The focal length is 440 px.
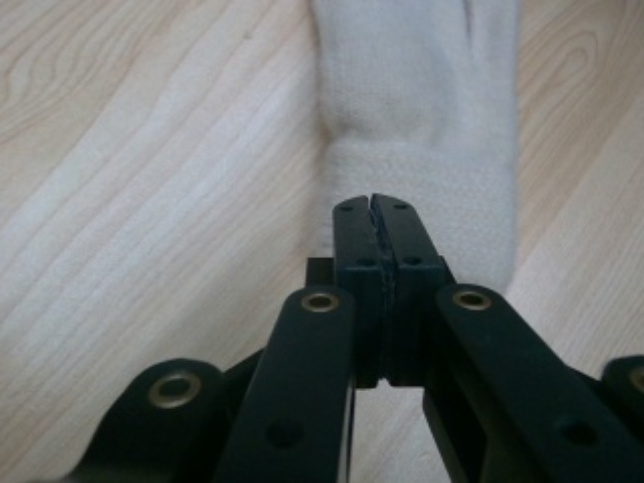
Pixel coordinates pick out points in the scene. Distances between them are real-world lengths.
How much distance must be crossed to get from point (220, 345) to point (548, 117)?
0.570 ft

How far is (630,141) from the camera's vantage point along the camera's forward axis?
199 mm

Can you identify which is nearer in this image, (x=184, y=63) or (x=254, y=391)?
(x=254, y=391)

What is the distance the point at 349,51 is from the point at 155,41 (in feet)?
0.265

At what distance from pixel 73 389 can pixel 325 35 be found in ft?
0.536

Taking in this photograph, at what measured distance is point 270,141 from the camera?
0.177 meters

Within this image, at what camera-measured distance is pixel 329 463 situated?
4.7 centimetres

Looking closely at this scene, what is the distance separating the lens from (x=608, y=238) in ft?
0.599

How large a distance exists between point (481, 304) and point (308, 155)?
116 millimetres

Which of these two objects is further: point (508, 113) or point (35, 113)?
point (508, 113)

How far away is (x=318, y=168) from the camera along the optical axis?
0.176 metres

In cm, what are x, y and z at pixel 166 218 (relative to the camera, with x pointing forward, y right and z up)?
(16.2, -5.7, 0.8)

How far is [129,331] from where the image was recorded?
149 mm

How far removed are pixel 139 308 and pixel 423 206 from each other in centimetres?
10.9

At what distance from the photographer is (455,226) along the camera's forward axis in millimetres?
167

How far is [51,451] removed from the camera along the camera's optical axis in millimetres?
136

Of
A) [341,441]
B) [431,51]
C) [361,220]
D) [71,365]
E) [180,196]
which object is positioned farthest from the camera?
[431,51]

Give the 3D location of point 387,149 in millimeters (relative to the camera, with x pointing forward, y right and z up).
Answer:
(170, 26, 36)

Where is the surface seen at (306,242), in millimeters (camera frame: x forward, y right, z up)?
(166, -6, 0)

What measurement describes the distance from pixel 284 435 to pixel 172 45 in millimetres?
179

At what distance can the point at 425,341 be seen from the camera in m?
0.084

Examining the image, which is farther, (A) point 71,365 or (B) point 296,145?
(B) point 296,145

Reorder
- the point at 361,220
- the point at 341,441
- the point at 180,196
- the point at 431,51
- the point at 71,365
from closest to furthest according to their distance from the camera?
the point at 341,441 < the point at 361,220 < the point at 71,365 < the point at 180,196 < the point at 431,51
